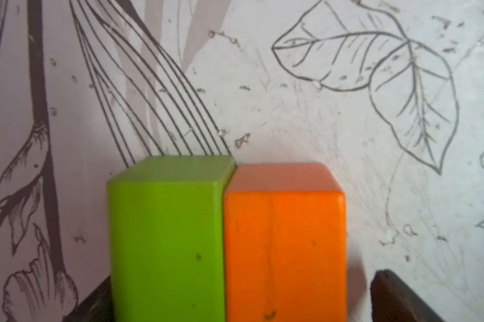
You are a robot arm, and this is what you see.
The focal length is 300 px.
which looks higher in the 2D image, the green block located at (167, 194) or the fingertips the green block located at (167, 194)
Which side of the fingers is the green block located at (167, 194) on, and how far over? left: 22 millimeters
